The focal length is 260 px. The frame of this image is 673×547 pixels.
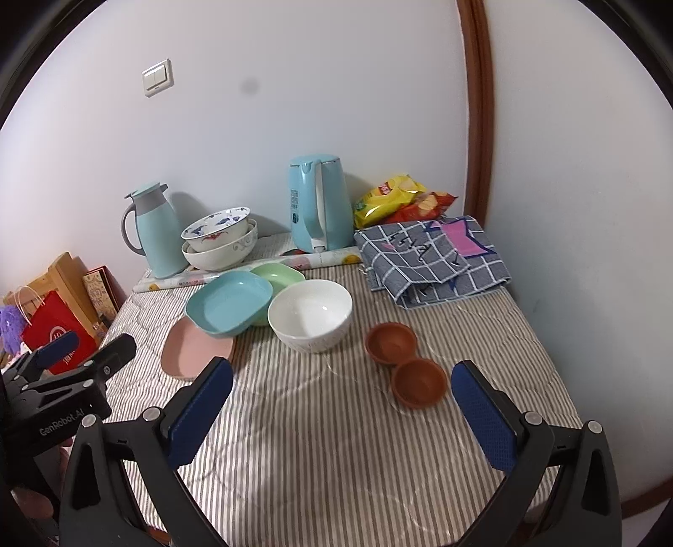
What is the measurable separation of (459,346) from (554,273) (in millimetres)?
295

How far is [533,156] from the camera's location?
15.16 inches

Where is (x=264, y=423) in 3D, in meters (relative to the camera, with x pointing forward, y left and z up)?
(0.291, 0.100, -0.178)

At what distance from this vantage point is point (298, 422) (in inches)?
11.49

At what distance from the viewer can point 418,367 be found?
0.316m

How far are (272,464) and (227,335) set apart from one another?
0.193 meters

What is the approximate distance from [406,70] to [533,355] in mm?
666

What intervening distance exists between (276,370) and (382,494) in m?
0.227

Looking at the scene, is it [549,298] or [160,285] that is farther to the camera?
[160,285]

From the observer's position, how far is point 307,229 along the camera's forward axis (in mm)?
490

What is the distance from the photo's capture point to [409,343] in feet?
1.144

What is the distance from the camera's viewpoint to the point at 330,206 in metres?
0.515

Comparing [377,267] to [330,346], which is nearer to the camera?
[330,346]

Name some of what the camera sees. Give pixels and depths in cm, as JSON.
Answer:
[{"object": "green plate", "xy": [278, 274], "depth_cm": 51.2}, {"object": "pink plate", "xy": [196, 349], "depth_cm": 39.1}, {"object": "white bowl", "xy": [311, 314], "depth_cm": 41.6}, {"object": "teal plate", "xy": [229, 303], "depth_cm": 43.1}]

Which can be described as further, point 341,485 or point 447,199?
point 447,199

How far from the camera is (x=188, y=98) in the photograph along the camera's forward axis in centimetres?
43.3

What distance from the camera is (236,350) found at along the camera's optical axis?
0.389m

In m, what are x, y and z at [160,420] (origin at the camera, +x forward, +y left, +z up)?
(0.061, 0.060, -0.044)
